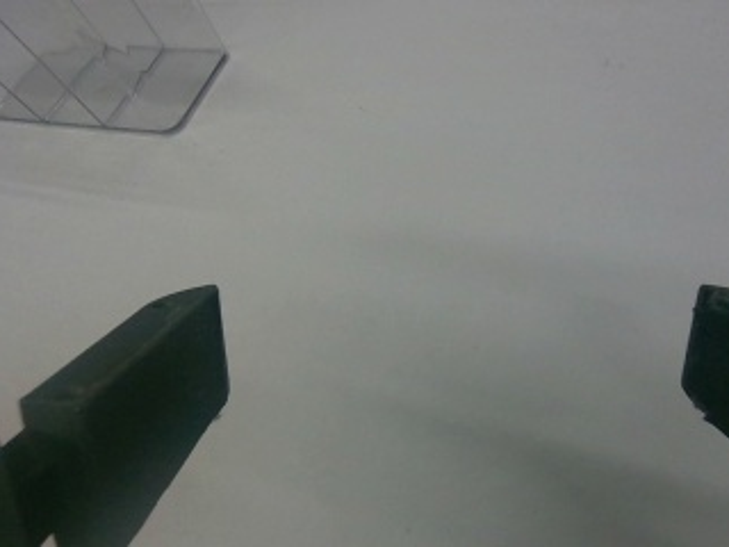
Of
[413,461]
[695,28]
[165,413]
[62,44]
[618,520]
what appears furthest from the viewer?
[62,44]

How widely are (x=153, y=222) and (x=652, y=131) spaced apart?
198mm

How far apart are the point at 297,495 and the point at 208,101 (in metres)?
0.19

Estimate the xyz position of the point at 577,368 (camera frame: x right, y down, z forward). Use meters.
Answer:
(0.061, 0.027, 0.138)

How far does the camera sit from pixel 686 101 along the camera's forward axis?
0.17 meters

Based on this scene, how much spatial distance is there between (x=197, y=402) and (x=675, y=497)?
11.5 cm

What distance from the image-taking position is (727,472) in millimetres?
116

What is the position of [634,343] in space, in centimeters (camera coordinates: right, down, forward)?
(7.8, 2.0, 13.7)

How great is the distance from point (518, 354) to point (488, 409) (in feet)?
0.06

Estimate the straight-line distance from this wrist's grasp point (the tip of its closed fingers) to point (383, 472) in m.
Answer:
0.06

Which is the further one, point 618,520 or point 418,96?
point 418,96

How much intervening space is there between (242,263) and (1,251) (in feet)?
0.39

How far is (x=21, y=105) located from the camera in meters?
0.26

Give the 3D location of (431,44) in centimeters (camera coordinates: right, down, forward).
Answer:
(3.1, -10.5, 22.4)

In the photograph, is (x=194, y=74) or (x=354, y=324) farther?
(x=194, y=74)

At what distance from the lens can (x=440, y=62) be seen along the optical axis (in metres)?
0.22

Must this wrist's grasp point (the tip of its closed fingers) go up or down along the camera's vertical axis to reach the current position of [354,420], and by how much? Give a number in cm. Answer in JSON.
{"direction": "down", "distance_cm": 3.7}

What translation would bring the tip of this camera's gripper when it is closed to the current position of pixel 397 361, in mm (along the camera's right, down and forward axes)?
(-8, 21, 42)

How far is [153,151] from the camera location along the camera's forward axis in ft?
0.77

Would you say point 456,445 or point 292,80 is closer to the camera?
point 456,445

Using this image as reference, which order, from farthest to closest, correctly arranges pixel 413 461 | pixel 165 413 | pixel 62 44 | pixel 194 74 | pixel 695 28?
pixel 194 74
pixel 62 44
pixel 695 28
pixel 413 461
pixel 165 413

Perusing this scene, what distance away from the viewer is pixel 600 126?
0.18 meters

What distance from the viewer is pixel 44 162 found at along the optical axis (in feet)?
0.83

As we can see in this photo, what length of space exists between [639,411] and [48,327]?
0.21 m

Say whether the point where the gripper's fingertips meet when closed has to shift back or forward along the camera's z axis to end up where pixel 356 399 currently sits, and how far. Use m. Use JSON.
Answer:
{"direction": "forward", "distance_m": 0.040}

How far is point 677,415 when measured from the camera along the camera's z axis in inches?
4.90

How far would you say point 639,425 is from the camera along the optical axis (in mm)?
126
